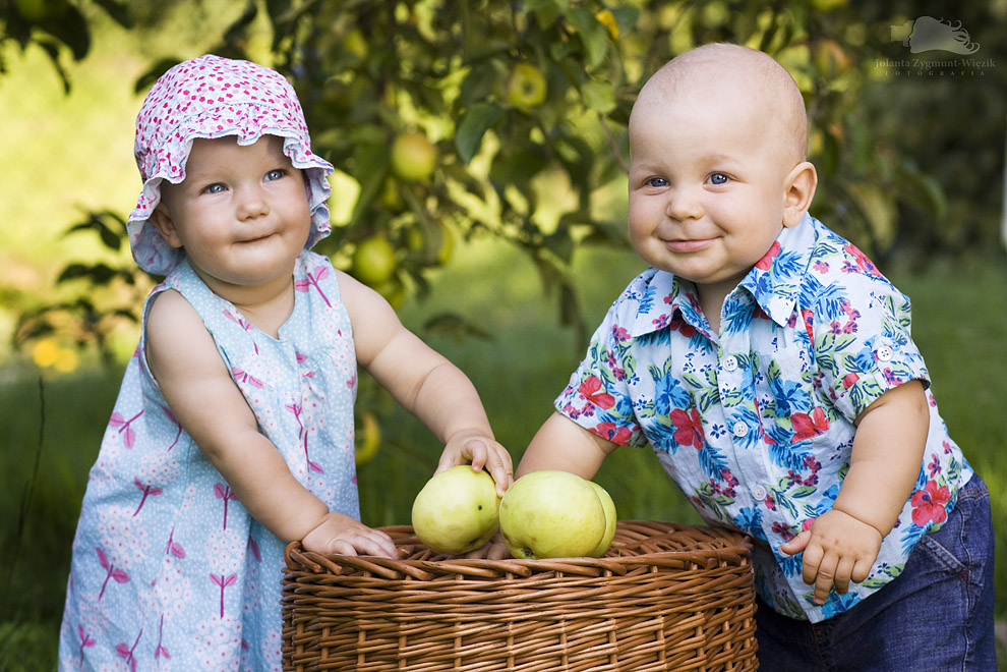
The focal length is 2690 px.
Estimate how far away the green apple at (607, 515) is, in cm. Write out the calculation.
Endpoints: (599, 484), (600, 557)
True span ~ 5.3 cm
Span in pixels = sqrt((600 - 599)**2 + (557 - 484)**2) = 73 px
Depth = focal length * true span / span in pixels = 2690 * 5.3 / 73 = 195.3 cm
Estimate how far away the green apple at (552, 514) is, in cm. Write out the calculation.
Endpoints: (499, 518), (605, 518)
True span ~ 7.6 cm
Span in pixels = 605 - 499 = 106 px
Depth = focal length * true span / span in pixels = 2690 * 7.6 / 106 = 192.9 cm
